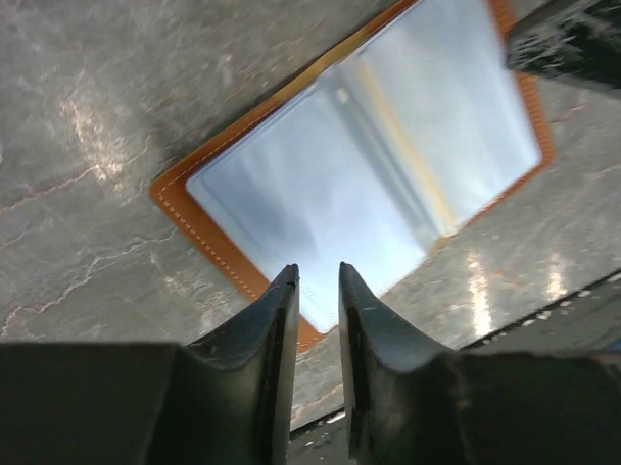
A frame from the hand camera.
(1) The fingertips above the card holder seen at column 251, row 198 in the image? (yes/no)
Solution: No.
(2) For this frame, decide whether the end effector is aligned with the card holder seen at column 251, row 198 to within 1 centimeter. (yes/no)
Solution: No.
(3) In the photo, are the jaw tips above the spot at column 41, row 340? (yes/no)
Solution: Yes.
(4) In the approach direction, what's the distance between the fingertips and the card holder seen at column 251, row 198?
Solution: 1.0 inches ahead.
